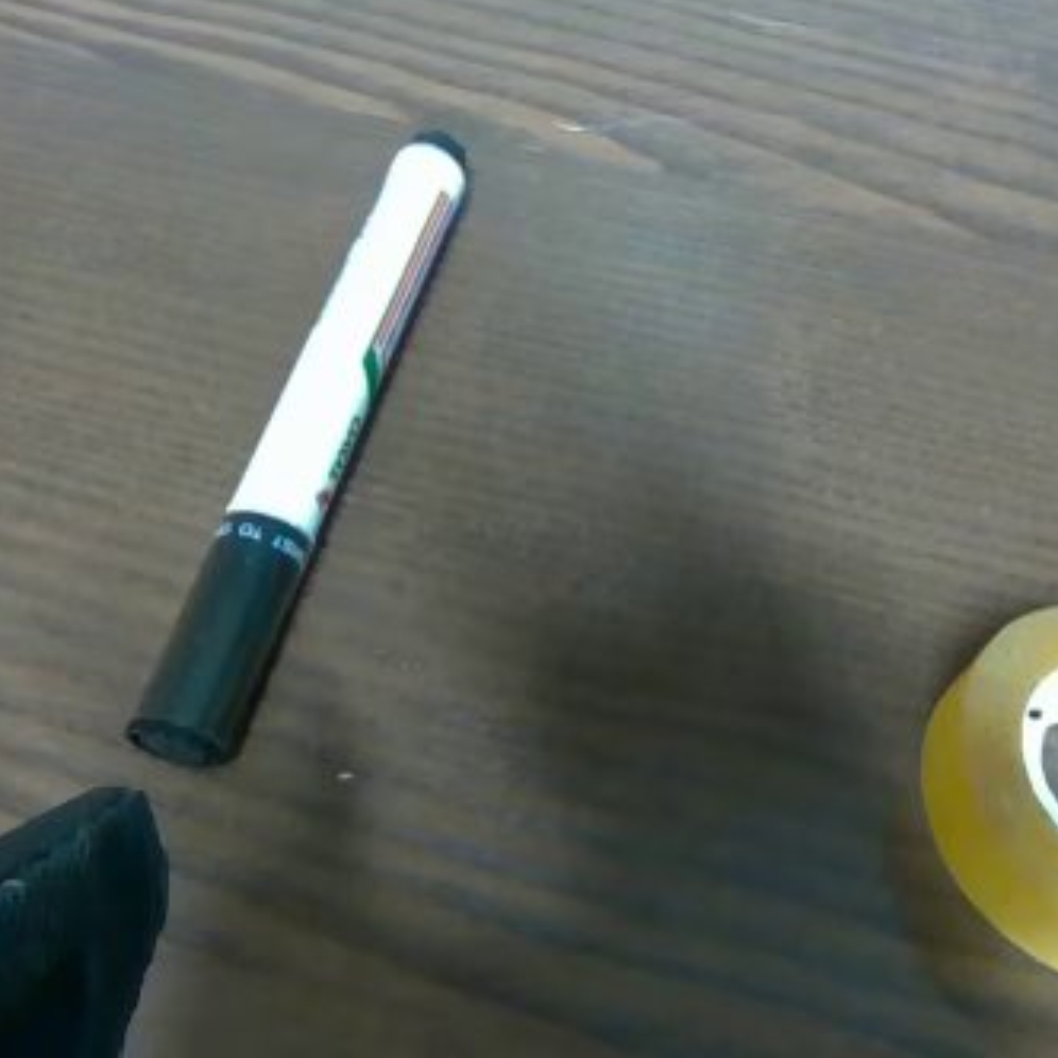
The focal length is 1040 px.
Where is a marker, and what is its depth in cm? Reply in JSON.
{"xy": [199, 702], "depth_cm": 15.6}
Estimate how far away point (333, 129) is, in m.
0.244
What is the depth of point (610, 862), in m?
0.159
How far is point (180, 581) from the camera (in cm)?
17.7
